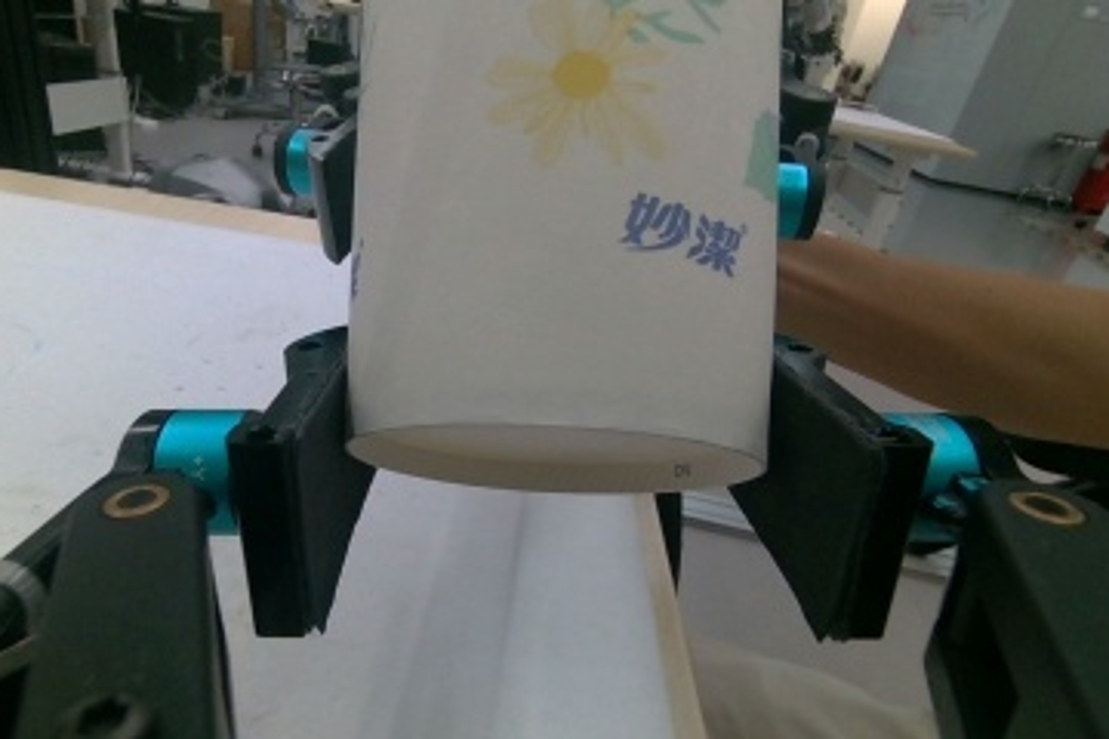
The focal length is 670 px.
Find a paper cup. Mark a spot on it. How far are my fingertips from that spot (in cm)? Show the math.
Where the fingertips would meet: pixel (544, 413), depth ≈ 11.4 cm
Paper cup: pixel (565, 180), depth ≈ 6.3 cm
Ahead = object depth − fingertip depth = 6.3 − 11.4 = -5.1 cm
Right of the fingertips ≈ -0.2 cm
Down from the fingertips ≈ -2.5 cm
Total distance = √(ahead² + right² + down²) = √((-5.1)² + (-0.2)² + (-2.5)²) = 5.7 cm
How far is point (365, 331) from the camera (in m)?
0.07
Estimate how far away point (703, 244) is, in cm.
6.5
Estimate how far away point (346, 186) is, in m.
0.15
